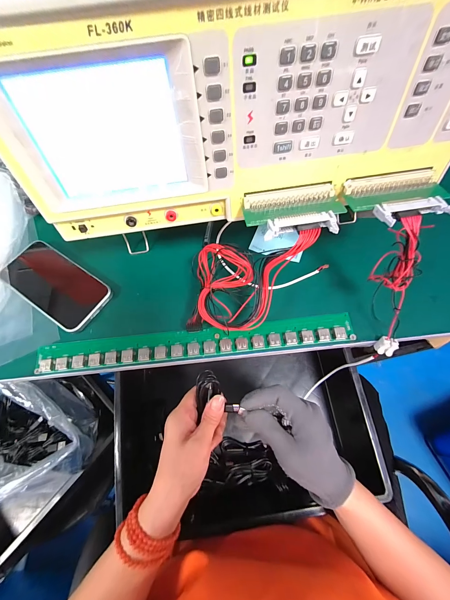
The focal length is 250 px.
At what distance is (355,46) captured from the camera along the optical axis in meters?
0.180

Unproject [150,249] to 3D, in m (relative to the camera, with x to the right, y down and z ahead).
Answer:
(-0.114, -0.077, 0.383)

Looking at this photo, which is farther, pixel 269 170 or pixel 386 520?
pixel 386 520

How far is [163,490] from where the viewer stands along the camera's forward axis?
24.5 centimetres

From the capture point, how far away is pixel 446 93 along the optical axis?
8.22 inches

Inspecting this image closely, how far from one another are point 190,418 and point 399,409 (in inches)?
43.36

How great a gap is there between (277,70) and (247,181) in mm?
82

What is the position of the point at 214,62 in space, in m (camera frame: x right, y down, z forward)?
(-0.008, -0.168, 0.177)

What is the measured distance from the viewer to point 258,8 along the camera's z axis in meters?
0.160

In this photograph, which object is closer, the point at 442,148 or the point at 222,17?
the point at 222,17

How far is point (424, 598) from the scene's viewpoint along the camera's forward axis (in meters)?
0.233

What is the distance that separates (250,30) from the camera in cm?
16.7

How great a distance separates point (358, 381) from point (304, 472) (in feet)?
0.605

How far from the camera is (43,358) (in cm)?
31.5

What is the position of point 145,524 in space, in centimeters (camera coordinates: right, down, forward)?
(-7.7, 21.8, 24.3)

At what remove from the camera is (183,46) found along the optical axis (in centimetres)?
16.9

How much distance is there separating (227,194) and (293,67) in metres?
0.106

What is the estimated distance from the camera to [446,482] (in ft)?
2.981

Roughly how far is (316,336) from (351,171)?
0.184 metres

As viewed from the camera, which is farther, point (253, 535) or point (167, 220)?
point (253, 535)

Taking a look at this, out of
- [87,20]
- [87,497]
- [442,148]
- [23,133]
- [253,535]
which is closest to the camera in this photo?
[87,20]

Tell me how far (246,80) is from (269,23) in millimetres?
31

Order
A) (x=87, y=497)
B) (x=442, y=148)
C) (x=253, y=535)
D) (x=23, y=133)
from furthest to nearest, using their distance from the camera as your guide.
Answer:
(x=87, y=497) → (x=253, y=535) → (x=442, y=148) → (x=23, y=133)
